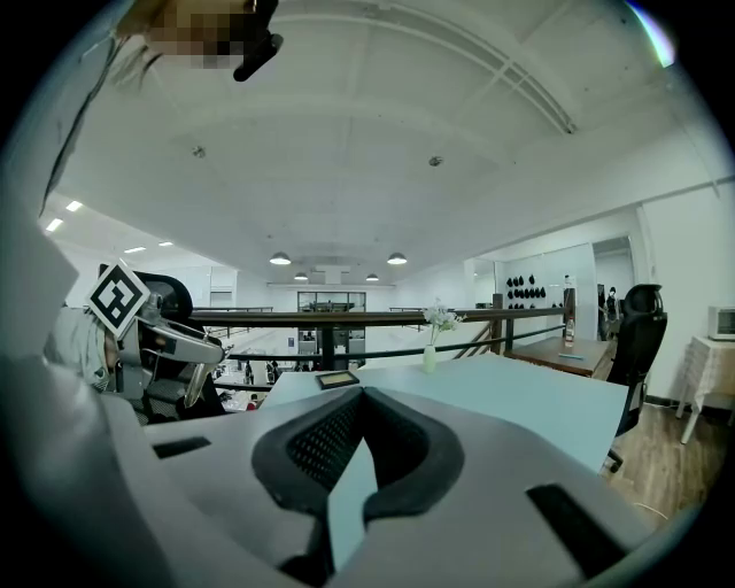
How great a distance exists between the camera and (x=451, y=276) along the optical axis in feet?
14.029

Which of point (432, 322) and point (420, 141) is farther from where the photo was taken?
point (420, 141)

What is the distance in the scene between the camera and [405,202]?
3.447 m

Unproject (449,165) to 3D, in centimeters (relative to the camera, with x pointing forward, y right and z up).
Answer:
(240.4, 141.5, 230.3)

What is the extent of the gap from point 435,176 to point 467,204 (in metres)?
0.961

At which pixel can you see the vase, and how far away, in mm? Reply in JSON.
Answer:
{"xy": [430, 356], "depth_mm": 707}

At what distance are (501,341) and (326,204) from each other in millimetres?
3801

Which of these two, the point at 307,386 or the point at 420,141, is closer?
the point at 307,386

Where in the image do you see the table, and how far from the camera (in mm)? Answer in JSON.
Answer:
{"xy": [518, 395], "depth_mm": 426}

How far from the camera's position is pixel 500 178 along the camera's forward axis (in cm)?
225.3

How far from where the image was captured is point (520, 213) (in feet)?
6.667

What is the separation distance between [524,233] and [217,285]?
751.0 centimetres

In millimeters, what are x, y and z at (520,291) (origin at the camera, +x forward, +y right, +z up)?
(3532, 3848, 200)

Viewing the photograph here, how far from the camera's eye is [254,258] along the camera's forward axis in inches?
197.58

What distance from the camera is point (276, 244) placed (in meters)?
4.672

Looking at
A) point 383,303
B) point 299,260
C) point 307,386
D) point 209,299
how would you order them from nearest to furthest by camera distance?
point 307,386
point 209,299
point 299,260
point 383,303

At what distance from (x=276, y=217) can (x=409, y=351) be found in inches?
164.23

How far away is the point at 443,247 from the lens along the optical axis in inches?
156.52

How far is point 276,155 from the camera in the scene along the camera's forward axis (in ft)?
6.837
